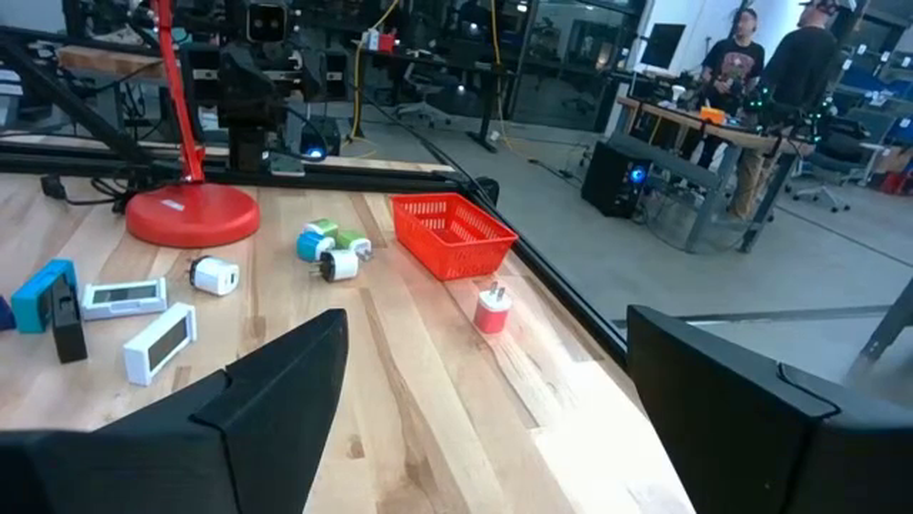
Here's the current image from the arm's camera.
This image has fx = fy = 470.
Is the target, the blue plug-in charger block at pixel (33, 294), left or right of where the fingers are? left
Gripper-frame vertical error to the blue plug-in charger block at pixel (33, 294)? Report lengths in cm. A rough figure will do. down: 10
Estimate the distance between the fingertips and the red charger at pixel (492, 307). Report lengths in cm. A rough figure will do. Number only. 37
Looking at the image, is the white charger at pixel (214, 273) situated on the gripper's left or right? left
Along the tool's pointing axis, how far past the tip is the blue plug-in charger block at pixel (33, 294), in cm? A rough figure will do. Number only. 23
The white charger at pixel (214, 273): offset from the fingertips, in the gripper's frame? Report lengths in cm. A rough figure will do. left: 24, then down: 12, then forward: 32
